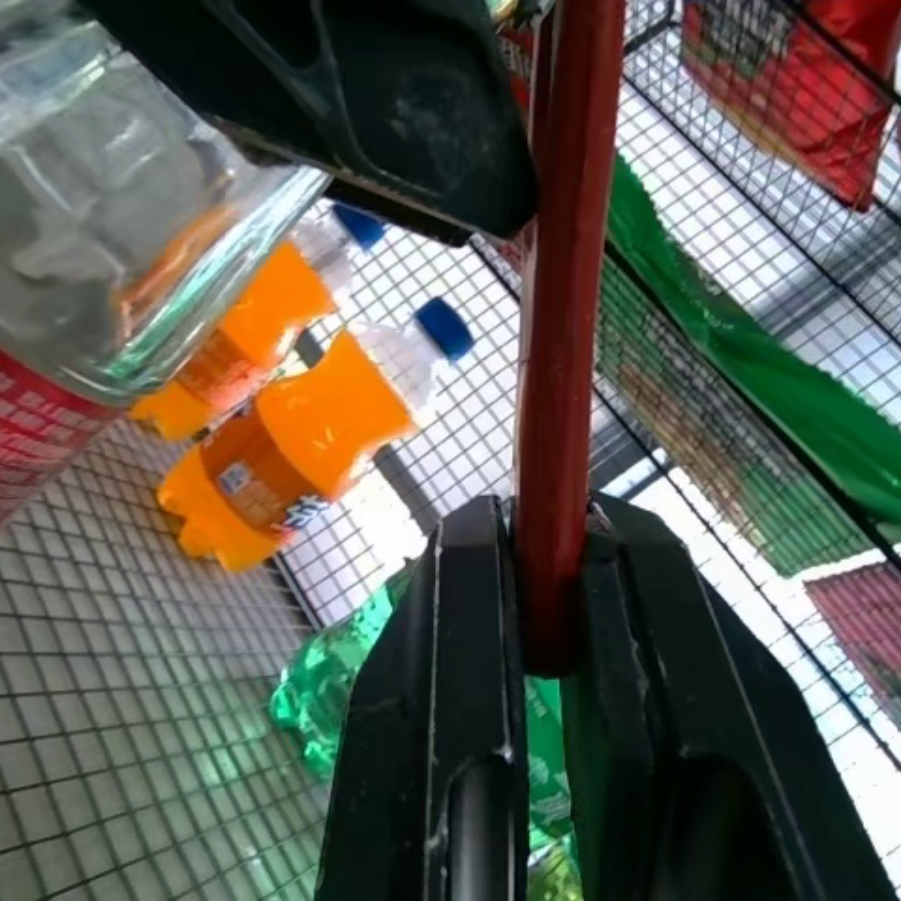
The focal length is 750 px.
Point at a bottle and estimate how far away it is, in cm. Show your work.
Location: (284, 458)
Edges: (181, 543), (455, 312)
Apparent size = sqrt((455 - 181)^2 + (543 - 312)^2) = 358 px
Actual size ≈ 16.1 cm
Distance from the camera = focal length * actual size / apparent size = 750 * 16.1 / 358 = 33.7 cm
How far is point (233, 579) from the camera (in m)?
0.358
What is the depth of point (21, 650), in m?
0.203
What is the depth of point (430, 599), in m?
0.074
